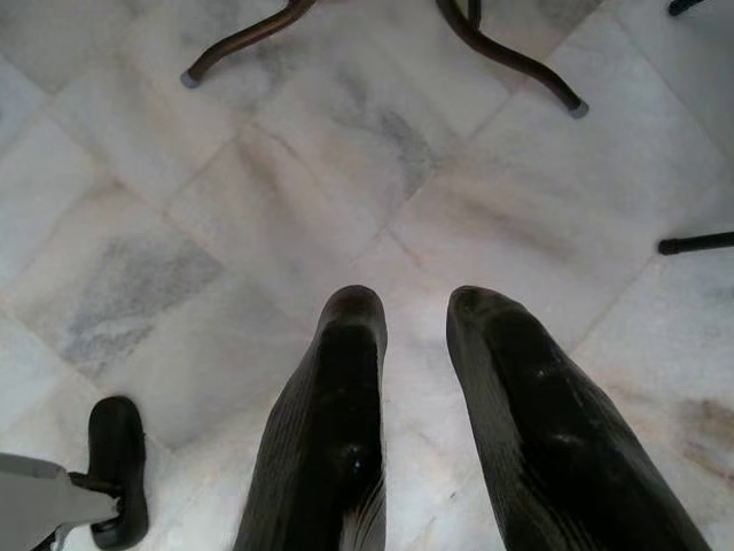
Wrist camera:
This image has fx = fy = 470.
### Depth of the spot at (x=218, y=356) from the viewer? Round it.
67 centimeters

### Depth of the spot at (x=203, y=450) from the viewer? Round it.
65 centimeters

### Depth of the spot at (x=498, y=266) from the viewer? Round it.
70 centimeters

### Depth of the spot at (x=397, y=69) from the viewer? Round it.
77 centimeters

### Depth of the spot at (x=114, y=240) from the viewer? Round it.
71 centimeters

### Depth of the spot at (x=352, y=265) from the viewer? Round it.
70 centimeters

